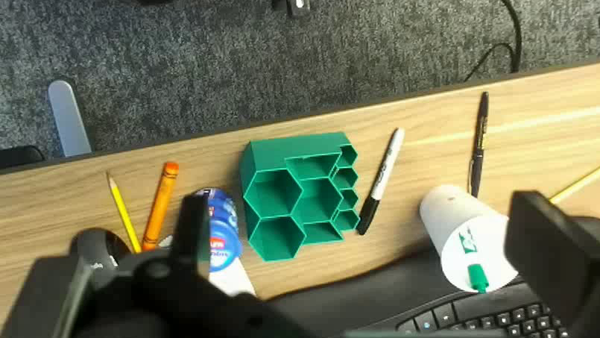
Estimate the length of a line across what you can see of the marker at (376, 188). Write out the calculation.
Real span ≈ 13.6 cm
Edge pixels: (358, 233), (402, 129)
Span in pixels = √((402 − 358)² + (233 − 129)²) = 113 px
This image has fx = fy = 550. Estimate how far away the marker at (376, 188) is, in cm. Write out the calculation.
Distance from the camera = focal length × real span ÷ span in pixels = 550 × 13.6 ÷ 113 = 66.2 cm
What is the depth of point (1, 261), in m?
0.644
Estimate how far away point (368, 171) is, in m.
0.641
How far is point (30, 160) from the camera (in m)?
0.642
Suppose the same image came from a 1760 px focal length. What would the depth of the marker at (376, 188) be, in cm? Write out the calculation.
Distance from the camera = focal length × real span ÷ span in pixels = 1760 × 13.6 ÷ 113 = 211.8 cm
